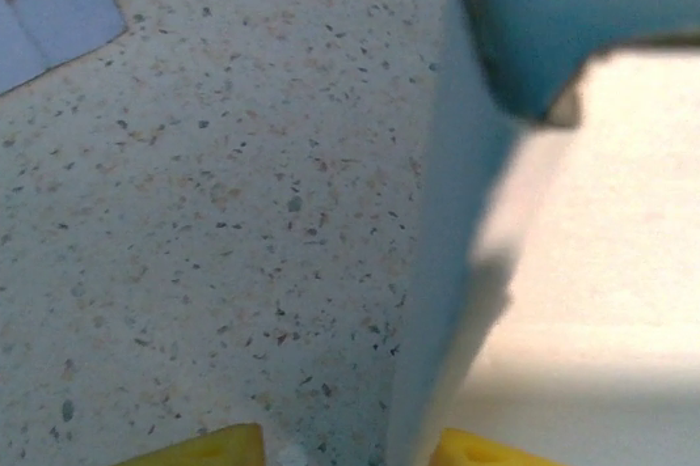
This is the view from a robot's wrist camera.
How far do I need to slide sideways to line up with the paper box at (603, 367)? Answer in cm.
right 5.8 centimetres

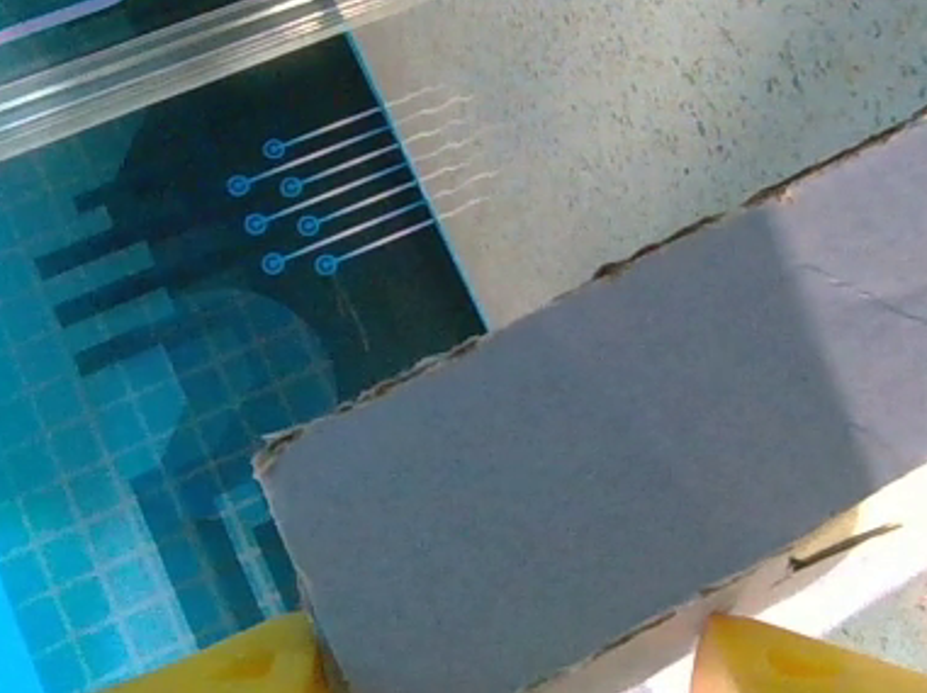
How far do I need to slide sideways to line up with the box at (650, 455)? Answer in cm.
right 1.1 centimetres

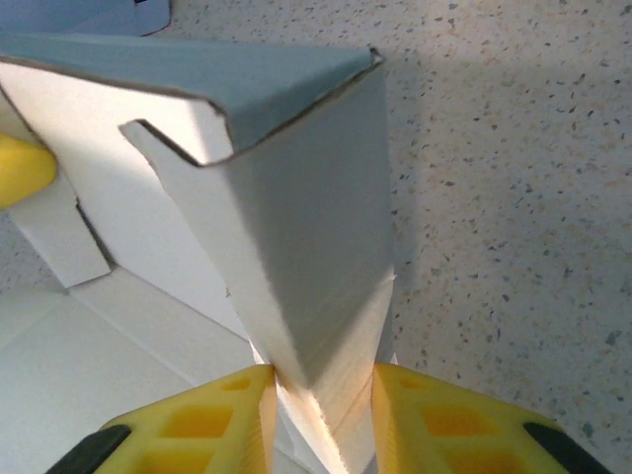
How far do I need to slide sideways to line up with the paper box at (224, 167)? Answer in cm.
left 1.4 centimetres

